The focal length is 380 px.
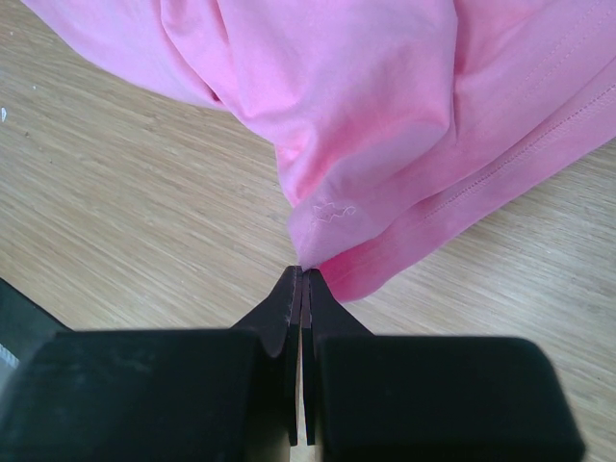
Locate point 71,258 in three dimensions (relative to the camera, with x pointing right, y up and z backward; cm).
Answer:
(-27.0, -3.2, -42.4)

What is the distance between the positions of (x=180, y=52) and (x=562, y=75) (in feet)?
0.709

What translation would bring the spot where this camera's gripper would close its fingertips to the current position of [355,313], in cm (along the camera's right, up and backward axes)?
(3.7, -4.3, -13.0)

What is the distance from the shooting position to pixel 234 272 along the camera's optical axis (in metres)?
0.322

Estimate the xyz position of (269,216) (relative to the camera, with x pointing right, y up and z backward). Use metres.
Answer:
(-0.032, 0.011, -0.295)

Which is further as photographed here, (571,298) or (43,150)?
(43,150)

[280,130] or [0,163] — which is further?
[0,163]

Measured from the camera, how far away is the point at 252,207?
0.984ft

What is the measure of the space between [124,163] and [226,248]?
0.443ft

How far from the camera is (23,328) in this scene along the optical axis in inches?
19.63

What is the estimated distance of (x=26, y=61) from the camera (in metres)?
0.387

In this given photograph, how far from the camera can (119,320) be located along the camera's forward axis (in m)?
0.408

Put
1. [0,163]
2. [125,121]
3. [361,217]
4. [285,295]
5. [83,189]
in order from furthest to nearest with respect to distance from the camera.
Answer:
[0,163] > [83,189] > [125,121] > [361,217] > [285,295]

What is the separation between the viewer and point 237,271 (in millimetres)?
320

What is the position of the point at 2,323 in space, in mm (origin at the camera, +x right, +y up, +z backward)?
(-430, -131, -522)

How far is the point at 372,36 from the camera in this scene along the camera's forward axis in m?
0.191

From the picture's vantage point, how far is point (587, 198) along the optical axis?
0.665 ft

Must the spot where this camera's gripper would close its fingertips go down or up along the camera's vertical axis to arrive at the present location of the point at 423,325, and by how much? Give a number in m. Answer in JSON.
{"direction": "down", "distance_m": 0.047}

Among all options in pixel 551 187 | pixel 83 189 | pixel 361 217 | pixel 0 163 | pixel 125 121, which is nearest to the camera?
pixel 361 217

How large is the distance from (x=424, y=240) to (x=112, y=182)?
30.6 centimetres

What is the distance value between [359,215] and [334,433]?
15.8cm

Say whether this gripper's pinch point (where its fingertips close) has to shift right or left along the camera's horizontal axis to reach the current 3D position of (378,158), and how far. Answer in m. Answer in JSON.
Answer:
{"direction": "right", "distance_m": 0.038}

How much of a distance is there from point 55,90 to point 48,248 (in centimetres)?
18.2

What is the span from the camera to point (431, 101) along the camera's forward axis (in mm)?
189

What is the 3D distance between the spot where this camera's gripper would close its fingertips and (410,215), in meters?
0.086

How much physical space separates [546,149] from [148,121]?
30.2cm

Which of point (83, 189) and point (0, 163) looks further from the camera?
point (0, 163)
